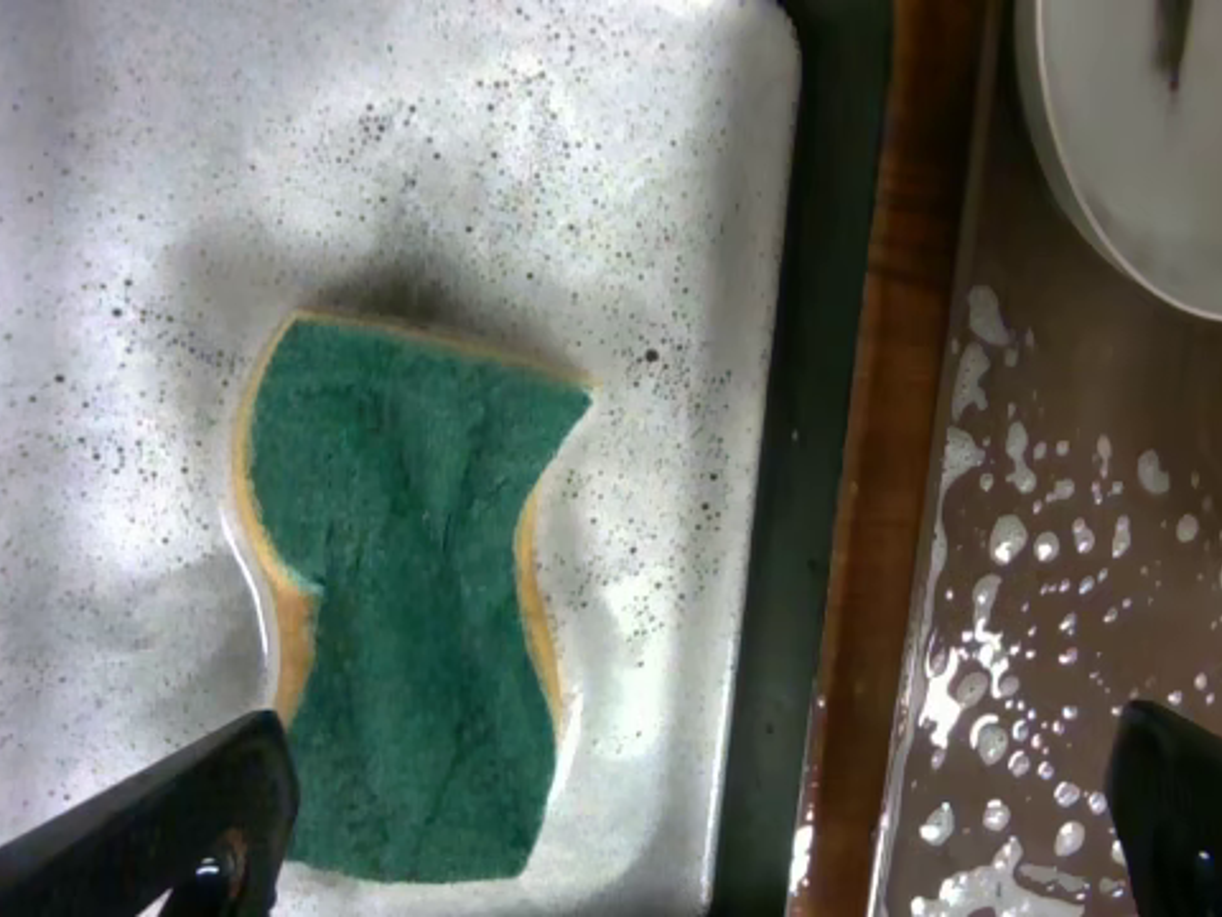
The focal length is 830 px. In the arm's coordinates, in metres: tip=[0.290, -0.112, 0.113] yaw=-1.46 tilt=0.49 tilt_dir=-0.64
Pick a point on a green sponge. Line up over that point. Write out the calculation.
Green sponge: pixel (400, 635)
Spot straight below the gripper: (543, 550)
Error right in the image ≈ -0.033 m
Error up in the image ≈ -0.010 m
Image right, in the arm's axes = (cos(yaw), sin(yaw)) = (cos(-1.46), sin(-1.46)) = (0.111, -0.994)
Image up, in the arm's axes = (-sin(yaw), cos(yaw)) = (0.994, 0.111)
Move = error right × image right + error up × image up = -0.033 × (0.111, -0.994) + (-0.010) × (0.994, 0.111) = (-0.014, 0.032) m
Goal = tip + move = (0.290, -0.112) + (-0.014, 0.032) = (0.276, -0.080) m
Distance to move = √((-0.014)² + 0.032²) = 0.035 m
Lined up before moving (within 0.02 m)? 0.035 ≥ 0.02, so no
